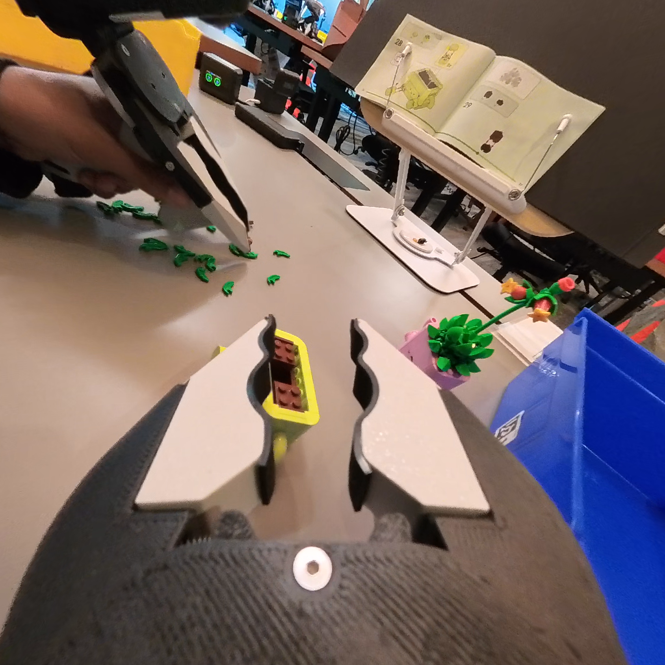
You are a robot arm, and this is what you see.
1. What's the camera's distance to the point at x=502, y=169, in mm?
385 mm.
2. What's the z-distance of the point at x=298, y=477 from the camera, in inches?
7.1 in.
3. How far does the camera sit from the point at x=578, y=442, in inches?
5.5 in.
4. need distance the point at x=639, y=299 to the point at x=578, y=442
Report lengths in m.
1.888 m.
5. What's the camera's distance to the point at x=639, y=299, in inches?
60.2 in.
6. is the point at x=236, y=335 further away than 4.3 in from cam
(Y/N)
Y.
